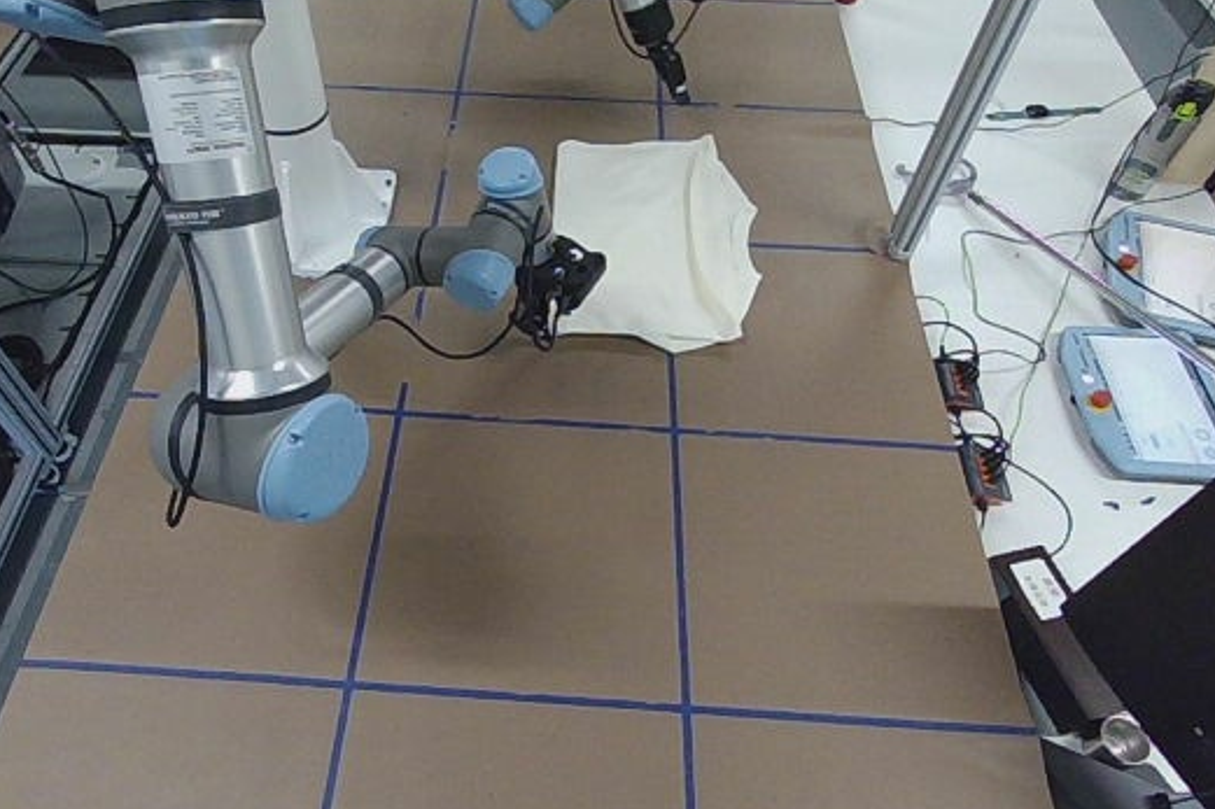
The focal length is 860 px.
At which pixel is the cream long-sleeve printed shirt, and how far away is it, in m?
(672, 224), 1.474 m
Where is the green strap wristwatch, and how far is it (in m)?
(1029, 110), 1.870 m
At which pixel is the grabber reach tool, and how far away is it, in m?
(966, 176), 1.729 m
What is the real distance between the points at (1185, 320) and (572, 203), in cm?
105.7
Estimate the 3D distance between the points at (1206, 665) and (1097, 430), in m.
0.588
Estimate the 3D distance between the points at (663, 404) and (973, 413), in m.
0.524
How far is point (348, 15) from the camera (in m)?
1.880
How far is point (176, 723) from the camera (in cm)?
99.6
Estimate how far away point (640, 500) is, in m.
1.173
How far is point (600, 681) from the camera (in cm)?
102.8
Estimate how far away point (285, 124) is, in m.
1.258
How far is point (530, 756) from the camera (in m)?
0.979
